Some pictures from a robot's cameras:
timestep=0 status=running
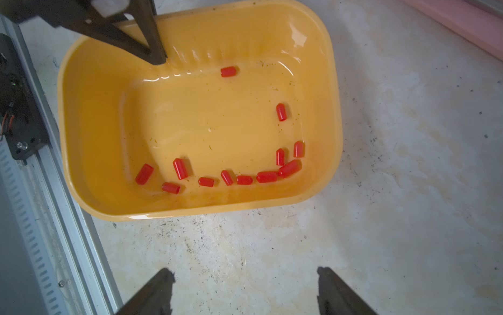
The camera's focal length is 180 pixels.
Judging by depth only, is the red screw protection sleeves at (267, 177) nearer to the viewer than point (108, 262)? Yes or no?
Yes.
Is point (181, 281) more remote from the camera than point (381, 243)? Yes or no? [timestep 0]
Yes.
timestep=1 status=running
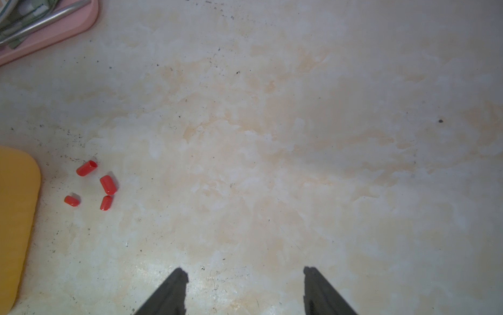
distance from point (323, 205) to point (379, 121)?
Around 10.7 cm.
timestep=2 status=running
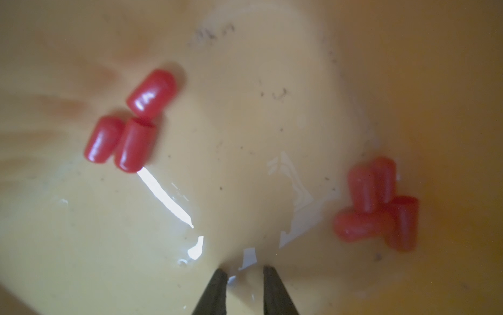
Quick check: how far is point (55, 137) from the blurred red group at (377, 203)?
Around 13.9 cm.
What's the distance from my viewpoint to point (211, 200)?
Around 8.2 cm.
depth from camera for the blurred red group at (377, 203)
Around 7.9 cm.
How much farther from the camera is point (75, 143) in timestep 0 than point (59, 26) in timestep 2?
11.2 cm.
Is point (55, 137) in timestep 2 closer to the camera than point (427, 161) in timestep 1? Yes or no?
Yes.
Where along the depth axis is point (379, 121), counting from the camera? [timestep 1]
Around 20.8 cm.
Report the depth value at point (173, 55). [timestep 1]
Around 24.6 cm.
